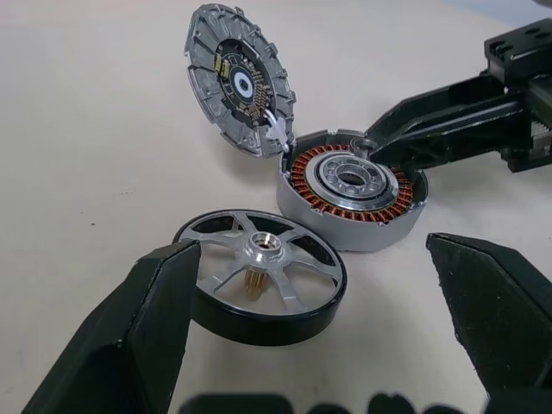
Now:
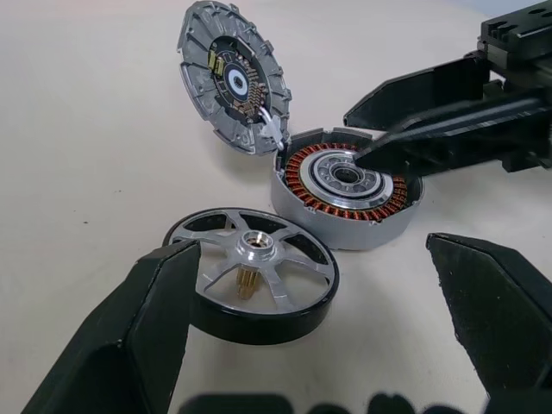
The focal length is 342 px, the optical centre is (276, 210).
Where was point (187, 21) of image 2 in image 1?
[194, 25]
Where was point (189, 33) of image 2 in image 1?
[196, 36]
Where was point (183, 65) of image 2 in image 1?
[190, 68]
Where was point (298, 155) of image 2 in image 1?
[304, 157]
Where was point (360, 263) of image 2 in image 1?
[368, 264]
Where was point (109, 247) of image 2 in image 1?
[117, 249]
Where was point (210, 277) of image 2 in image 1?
[220, 278]
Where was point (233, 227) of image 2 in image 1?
[240, 228]
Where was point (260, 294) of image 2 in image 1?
[268, 295]
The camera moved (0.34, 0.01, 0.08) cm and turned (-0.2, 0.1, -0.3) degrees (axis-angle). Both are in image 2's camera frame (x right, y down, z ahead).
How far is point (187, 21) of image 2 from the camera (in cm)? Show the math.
Same point in image 1: (194, 25)
Lens distortion: small
With the camera's turn undone = (194, 25) rotated by (0.2, -0.1, 0.3) degrees = (194, 23)
Shift in x = 194 - 187 = 7 px, too small to triangulate
Depth by eye ≈ 16.3 cm
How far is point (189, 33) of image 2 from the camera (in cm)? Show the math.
Same point in image 1: (196, 36)
Lens distortion: small
With the camera's turn undone = (196, 36) rotated by (0.2, -0.1, 0.3) degrees = (196, 34)
Shift in x = 196 - 189 = 7 px, too small to triangulate
Depth by eye ≈ 16.2 cm
